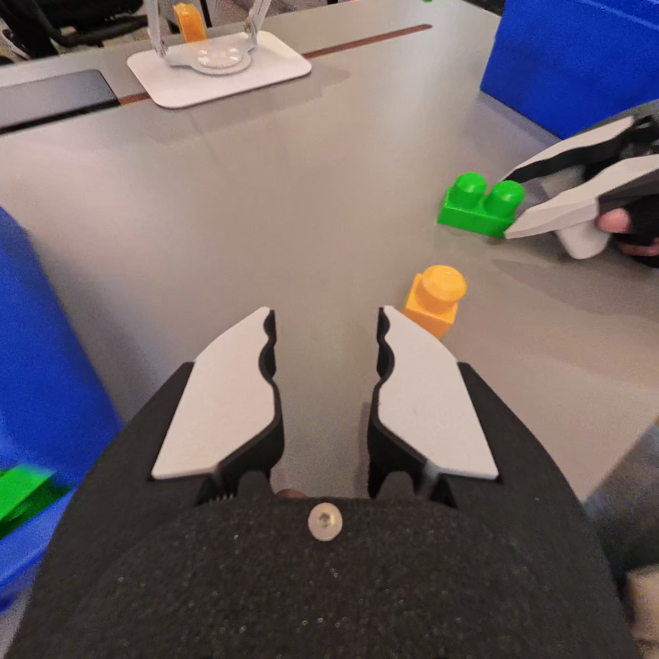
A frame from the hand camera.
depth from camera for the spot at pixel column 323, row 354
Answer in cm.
roughly 20.4 centimetres

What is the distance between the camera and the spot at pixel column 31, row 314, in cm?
roughly 15.2 centimetres

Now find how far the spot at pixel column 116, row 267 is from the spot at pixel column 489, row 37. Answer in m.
roughly 0.691 metres

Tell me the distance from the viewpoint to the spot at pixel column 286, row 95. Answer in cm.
roughly 36.9 centimetres

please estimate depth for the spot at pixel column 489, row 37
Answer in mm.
roughly 480 millimetres

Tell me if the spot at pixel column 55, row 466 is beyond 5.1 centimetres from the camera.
yep

